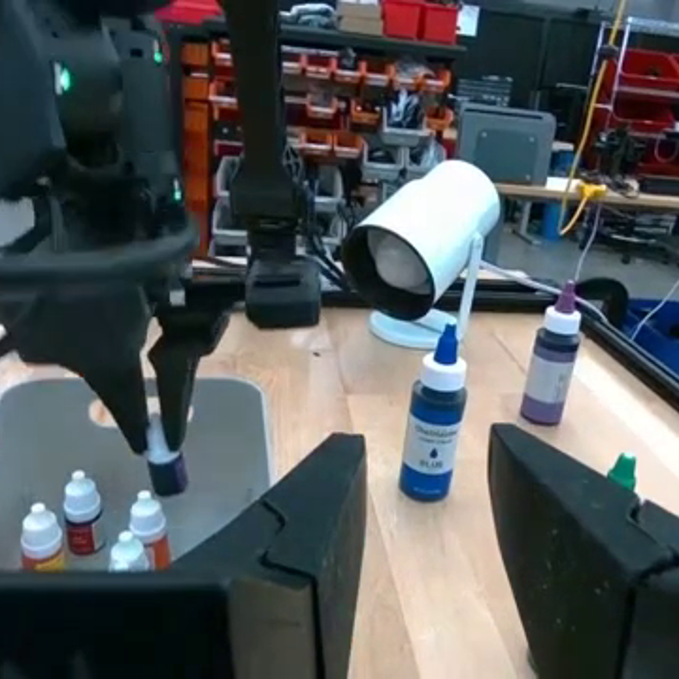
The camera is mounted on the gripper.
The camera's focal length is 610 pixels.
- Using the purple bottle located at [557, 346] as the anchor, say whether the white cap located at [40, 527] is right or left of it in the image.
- left
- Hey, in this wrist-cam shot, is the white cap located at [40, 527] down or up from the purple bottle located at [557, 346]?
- down
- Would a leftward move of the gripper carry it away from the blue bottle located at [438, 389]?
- yes
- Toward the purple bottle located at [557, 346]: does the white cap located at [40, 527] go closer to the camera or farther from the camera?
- farther
